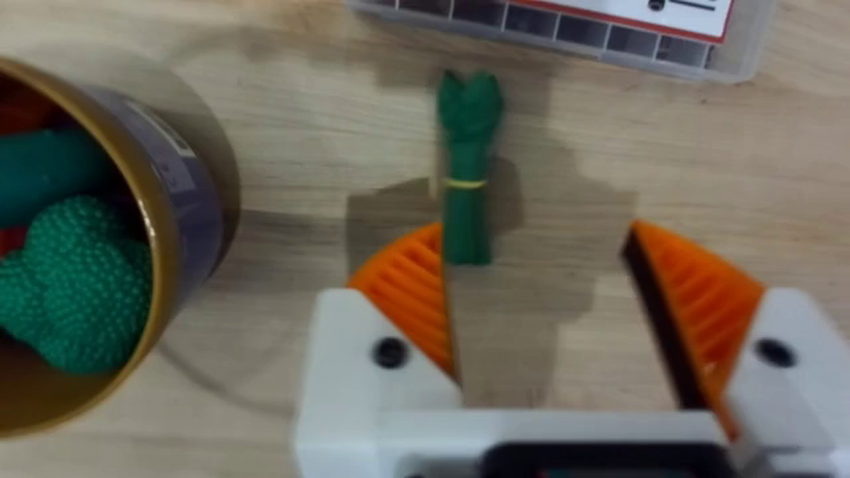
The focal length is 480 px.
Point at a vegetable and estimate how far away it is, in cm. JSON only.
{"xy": [468, 165], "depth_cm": 22.9}
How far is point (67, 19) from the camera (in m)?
0.219
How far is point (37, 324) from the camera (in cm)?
16.0
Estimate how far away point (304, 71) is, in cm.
23.0
